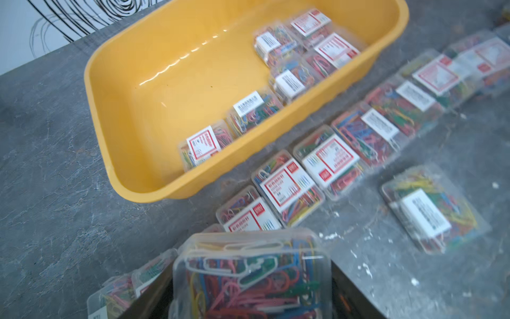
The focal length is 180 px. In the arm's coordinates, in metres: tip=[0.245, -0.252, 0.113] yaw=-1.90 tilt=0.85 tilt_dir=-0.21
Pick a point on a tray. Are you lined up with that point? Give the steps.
Tray: at (169, 74)
Going straight down, the gripper lands at: (266, 249)
Gap right in the picture ≈ -0.157 m
Gap up in the picture ≈ 0.249 m
Picture right, in the arm's axes = (cos(yaw), sin(yaw)) = (cos(-1.90), sin(-1.90)) = (-0.323, -0.946)
Picture up, in the arm's axes = (-sin(yaw), cos(yaw)) = (0.946, -0.323)
Move = gap right · picture right + gap up · picture up = -0.157 · (-0.323, -0.946) + 0.249 · (0.946, -0.323) = (0.286, 0.068) m
Goal = tip + move = (0.245, -0.252) + (0.286, 0.068) = (0.531, -0.184) m
Length of the move = √(0.286² + 0.068²) = 0.294 m
Lined up (within 0.02 m)? 0.294 ≥ 0.02, so no
